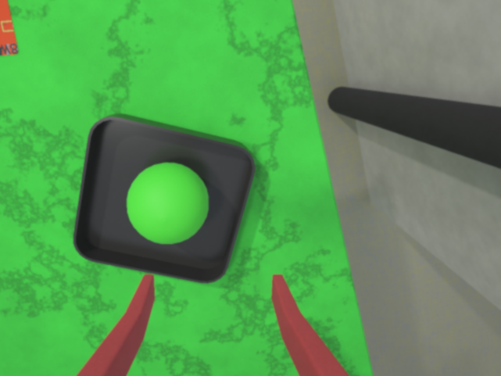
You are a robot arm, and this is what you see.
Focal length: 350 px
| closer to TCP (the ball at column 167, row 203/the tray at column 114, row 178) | the ball |
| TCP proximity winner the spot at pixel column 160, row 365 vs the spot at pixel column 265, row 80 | the spot at pixel column 265, row 80 |
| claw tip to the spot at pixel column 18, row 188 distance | 24.8 centimetres |
